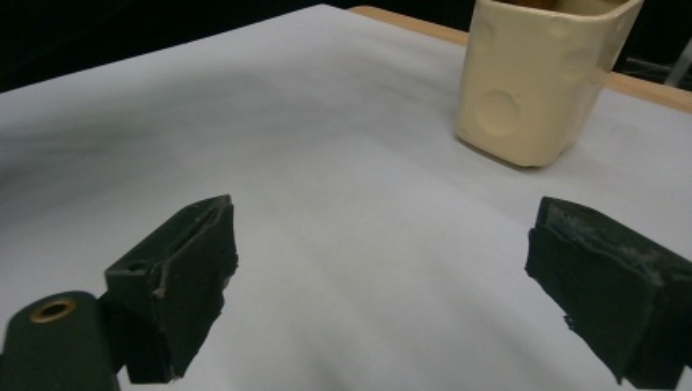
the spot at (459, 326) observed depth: 18 cm
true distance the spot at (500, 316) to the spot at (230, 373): 14 cm
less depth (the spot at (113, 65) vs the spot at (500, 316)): the spot at (500, 316)
